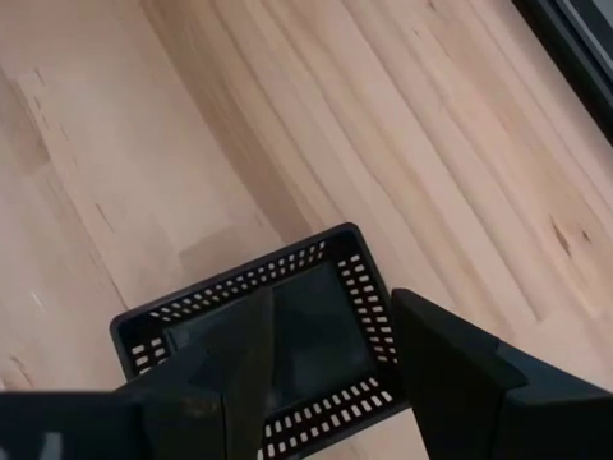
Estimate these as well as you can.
From the camera, how far is the spot at pixel column 425, row 139, in centimeters? A rough figure will do. Answer in a sentence.
The distance between the lens and the spot at pixel column 425, row 139 is 33cm.
Depth reading at the spot at pixel column 404, row 366, in centimeters? A rough figure will do. Answer in a sentence.
The z-distance from the camera to the spot at pixel column 404, row 366 is 10cm.
what is distance of the spot at pixel column 556, row 341 to the camera
Report lengths in centimeters. A rough figure will do. Answer in a sentence.
The distance between the lens and the spot at pixel column 556, row 341 is 31cm.
how much further is the spot at pixel column 303, row 86 than the spot at pixel column 18, row 354 from the cam
Report lengths in centimeters. A rough figure will do. Answer in a sentence.
Along the optical axis, the spot at pixel column 303, row 86 is offset behind the spot at pixel column 18, row 354 by 5cm.
Compute the norm of the vector from the spot at pixel column 18, row 354 to the spot at pixel column 179, row 199. Report lengths in centimeters. A rough figure will do. Answer in a sentence.
The real-world distance between the spot at pixel column 18, row 354 and the spot at pixel column 179, row 199 is approximately 15cm.
